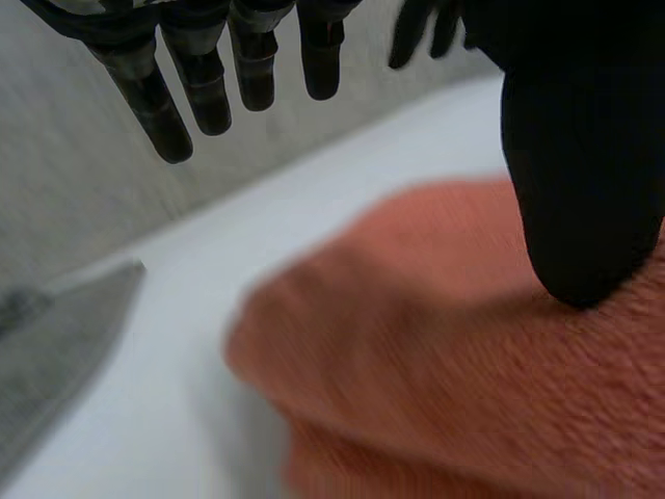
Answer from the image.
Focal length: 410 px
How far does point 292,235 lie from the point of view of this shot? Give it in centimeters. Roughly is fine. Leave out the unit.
40
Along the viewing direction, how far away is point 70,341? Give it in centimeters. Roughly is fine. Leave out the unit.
33
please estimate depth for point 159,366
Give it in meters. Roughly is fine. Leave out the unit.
0.27
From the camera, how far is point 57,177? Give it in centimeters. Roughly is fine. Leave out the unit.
56
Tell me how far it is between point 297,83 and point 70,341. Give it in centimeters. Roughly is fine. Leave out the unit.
56
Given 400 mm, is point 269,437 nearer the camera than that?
yes
